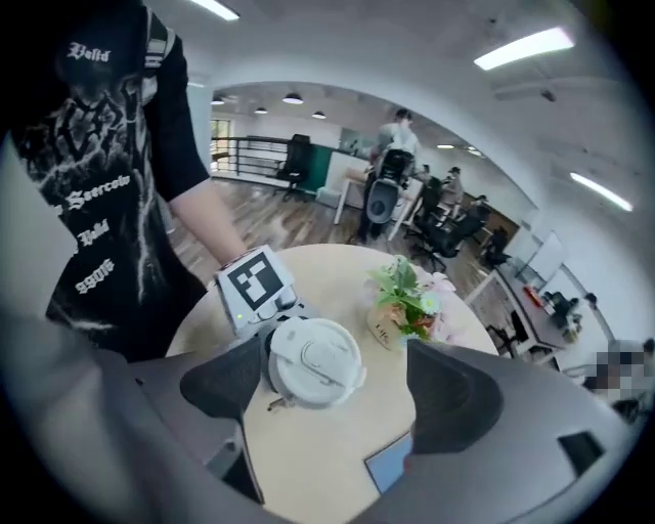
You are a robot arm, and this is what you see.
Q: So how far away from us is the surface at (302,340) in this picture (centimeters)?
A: 12.5 centimeters
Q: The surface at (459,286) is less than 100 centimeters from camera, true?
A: no
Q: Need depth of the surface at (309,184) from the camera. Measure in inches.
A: 117.7 inches
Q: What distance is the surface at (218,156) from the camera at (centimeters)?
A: 287.8 centimeters
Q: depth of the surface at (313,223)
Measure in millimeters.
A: 2292 millimeters
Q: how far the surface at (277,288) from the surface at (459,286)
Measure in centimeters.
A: 286.0 centimeters
